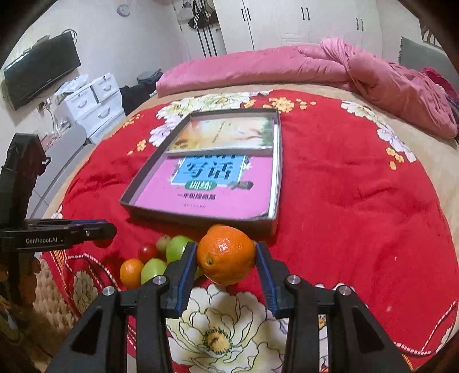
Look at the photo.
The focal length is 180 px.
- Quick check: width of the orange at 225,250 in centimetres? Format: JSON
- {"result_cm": 3.8}
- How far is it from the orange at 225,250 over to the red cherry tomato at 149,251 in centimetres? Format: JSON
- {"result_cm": 13.3}
